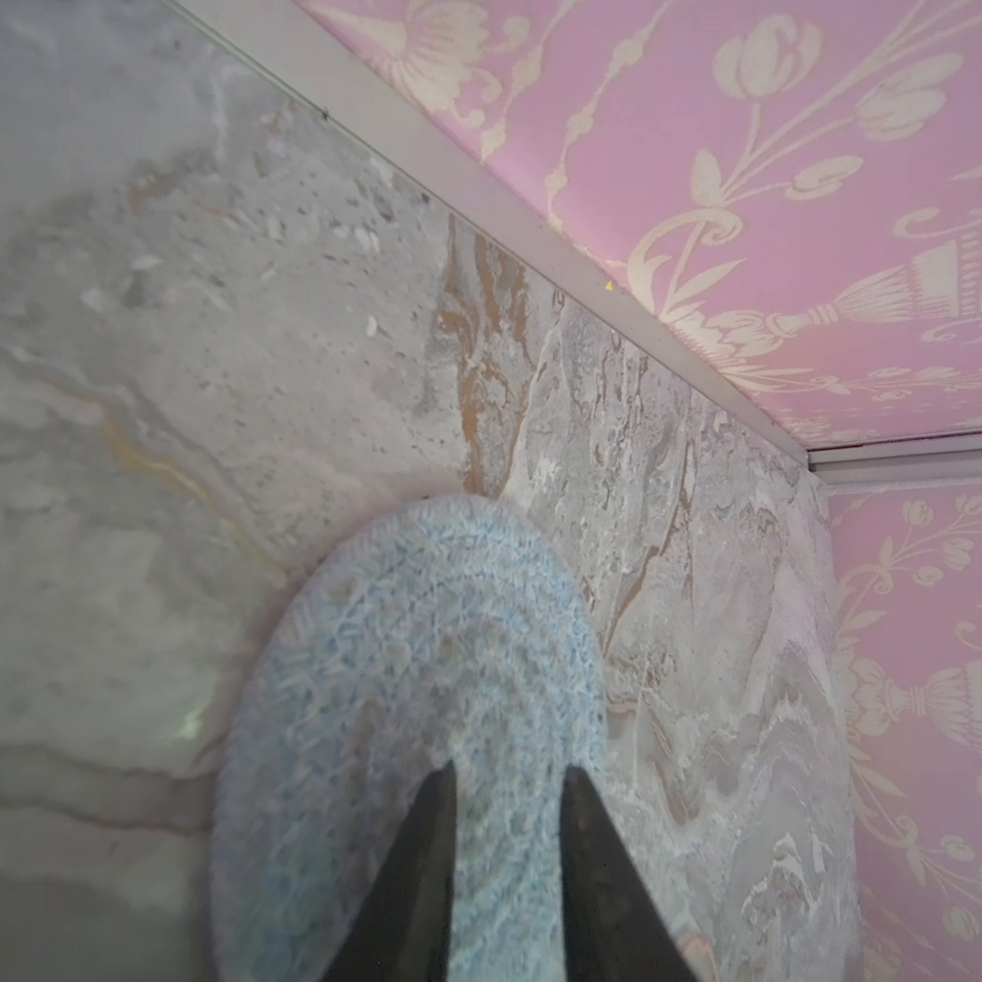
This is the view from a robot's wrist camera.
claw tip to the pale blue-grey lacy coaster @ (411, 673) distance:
2.7 cm
